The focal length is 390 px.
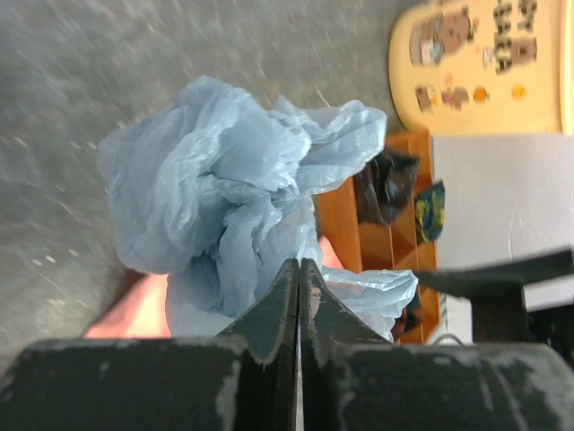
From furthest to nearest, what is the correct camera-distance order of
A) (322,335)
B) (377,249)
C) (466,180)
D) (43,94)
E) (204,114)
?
(466,180), (377,249), (43,94), (204,114), (322,335)

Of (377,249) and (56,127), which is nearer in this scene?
(56,127)

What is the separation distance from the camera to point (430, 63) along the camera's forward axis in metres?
0.54

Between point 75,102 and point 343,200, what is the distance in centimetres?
27.8

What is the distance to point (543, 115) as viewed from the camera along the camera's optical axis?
0.49m

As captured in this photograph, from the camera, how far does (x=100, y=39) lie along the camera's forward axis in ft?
0.86

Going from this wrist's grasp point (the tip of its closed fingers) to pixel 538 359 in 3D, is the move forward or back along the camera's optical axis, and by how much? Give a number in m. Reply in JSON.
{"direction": "back", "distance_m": 0.118}

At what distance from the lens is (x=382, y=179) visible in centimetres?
47.8

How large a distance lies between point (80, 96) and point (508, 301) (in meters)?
0.35

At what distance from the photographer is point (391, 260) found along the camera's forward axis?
51.8 cm

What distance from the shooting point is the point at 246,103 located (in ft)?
0.51

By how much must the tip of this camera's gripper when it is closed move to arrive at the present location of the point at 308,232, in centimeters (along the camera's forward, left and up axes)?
(2.0, -0.5, 1.2)

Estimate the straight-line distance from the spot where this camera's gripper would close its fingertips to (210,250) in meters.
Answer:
0.05

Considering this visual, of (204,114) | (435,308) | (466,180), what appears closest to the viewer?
(204,114)

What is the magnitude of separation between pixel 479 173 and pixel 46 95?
2.437ft

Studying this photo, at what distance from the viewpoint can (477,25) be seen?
0.49 metres

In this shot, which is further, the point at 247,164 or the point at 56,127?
the point at 56,127

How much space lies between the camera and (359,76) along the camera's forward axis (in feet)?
1.73

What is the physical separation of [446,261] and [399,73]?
44.9 centimetres

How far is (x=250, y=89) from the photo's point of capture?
14.61 inches

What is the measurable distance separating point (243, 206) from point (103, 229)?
15.0 centimetres

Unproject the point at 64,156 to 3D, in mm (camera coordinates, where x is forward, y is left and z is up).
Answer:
(249, 140, 37)

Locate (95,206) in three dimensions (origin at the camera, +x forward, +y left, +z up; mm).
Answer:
(265, 128, 6)

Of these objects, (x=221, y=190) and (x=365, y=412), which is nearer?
(x=365, y=412)

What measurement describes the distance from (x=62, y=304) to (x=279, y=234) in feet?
0.56

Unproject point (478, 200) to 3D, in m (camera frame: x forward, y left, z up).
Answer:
(0.771, -0.391, 0.030)

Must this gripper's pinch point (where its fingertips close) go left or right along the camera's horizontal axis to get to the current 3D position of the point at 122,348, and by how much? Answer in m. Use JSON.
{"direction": "left", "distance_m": 0.019}
